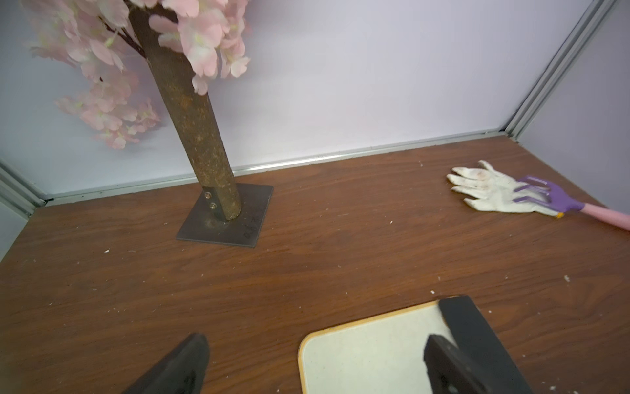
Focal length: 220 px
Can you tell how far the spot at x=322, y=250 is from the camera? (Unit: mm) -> Somewhere near 367mm.
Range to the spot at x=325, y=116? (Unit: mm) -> It's about 475mm away.
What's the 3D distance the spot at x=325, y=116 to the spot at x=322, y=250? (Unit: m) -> That's roughly 0.273m.
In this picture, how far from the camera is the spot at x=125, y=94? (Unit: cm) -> It's 30.1cm away.
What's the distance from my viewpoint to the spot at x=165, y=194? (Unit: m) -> It's roughly 0.451m from the lens.
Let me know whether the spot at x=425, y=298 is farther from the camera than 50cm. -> no
